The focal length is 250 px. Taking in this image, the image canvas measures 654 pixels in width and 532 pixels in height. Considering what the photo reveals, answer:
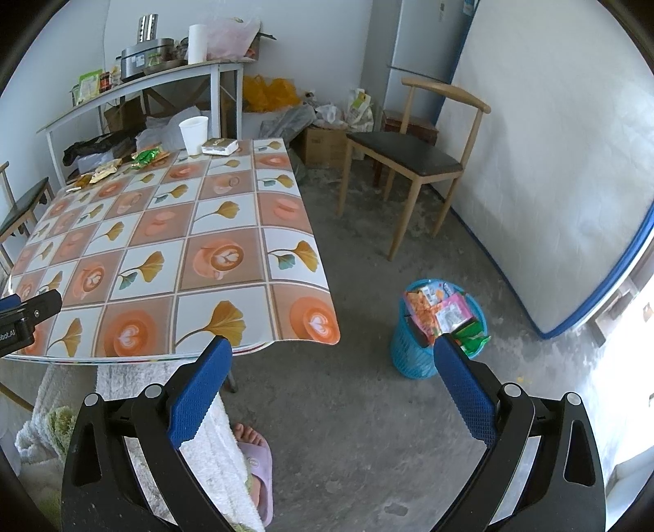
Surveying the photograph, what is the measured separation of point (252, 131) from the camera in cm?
146.0

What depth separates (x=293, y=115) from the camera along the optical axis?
1289mm

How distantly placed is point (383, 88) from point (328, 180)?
0.82 metres

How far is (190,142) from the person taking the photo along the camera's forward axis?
0.48 m

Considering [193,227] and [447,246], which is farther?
[447,246]

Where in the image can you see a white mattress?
(552, 164)

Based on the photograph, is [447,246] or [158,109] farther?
[158,109]

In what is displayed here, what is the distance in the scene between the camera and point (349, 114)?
1681mm

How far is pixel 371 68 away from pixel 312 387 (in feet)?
6.92

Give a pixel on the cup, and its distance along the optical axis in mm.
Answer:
(193, 135), 463 mm

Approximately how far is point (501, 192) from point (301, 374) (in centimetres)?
120.6

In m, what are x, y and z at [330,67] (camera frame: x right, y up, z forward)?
(-0.028, 1.708, 1.626)

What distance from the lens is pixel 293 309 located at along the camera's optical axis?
0.24 meters

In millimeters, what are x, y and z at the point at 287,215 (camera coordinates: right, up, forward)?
(-67, 79, 359)

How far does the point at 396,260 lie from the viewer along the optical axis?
1.03 m

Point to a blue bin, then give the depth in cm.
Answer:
(437, 327), 51.8 cm

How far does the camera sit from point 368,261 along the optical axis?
3.310 ft

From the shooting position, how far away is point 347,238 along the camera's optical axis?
109.1 cm

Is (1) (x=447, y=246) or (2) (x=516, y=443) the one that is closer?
(2) (x=516, y=443)

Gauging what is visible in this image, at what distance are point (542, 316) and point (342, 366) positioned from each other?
2.998 ft
